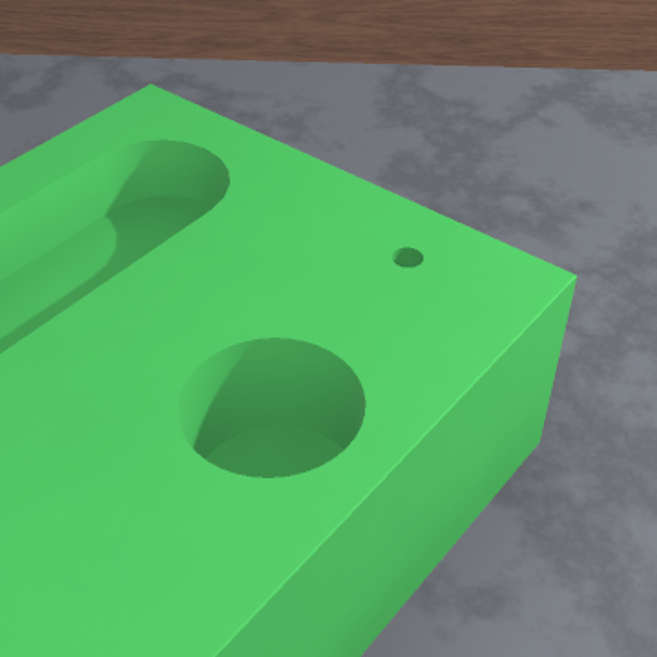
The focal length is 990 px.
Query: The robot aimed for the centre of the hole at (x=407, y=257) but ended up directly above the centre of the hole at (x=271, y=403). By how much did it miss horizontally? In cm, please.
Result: 7.3 centimeters
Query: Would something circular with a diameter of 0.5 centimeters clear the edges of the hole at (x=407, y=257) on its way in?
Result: Yes
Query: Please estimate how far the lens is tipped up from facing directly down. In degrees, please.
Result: 47 deg
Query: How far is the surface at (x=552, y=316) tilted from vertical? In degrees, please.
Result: 1 deg
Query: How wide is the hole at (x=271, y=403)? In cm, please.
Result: 5.0 centimeters
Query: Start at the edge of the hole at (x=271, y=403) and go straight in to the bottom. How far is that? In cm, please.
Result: 3.8 centimeters
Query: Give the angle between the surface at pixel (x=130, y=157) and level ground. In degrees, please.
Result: 90 deg
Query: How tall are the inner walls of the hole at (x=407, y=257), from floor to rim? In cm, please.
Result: 0.7 centimeters
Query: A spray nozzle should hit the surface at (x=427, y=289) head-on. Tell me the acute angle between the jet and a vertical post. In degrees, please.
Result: 0 deg
